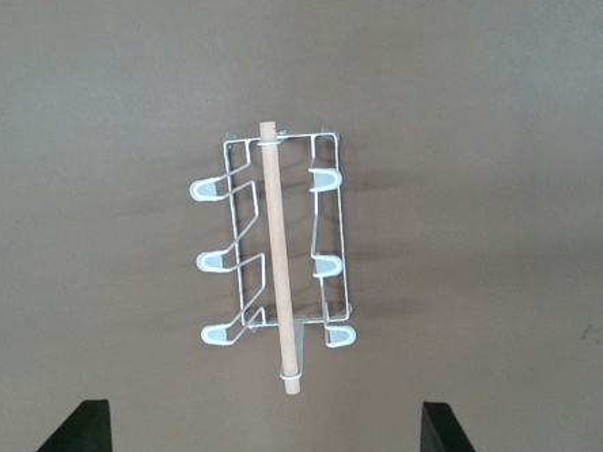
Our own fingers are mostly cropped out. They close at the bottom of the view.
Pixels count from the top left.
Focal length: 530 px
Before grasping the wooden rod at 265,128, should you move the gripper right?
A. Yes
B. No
B
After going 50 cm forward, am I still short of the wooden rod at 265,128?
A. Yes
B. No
B
